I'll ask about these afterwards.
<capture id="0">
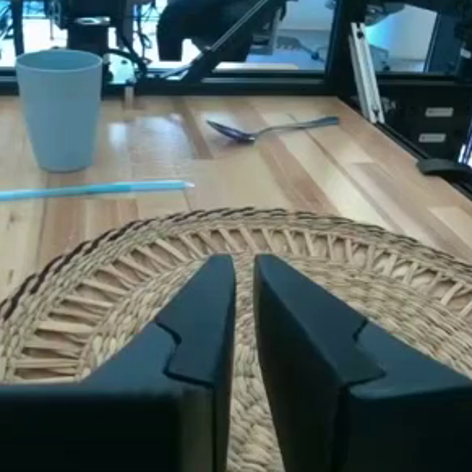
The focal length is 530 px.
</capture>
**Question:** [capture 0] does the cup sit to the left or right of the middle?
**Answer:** Left.

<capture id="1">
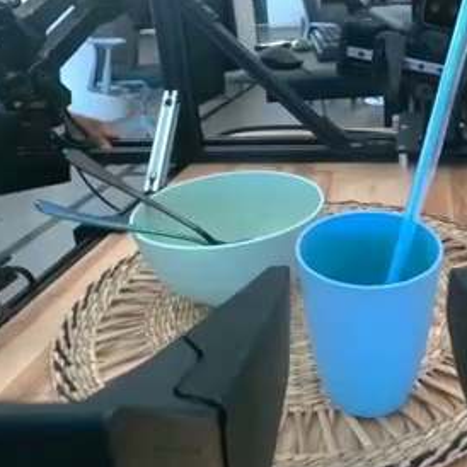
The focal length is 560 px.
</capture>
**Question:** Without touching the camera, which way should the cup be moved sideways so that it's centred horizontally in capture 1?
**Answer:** Left.

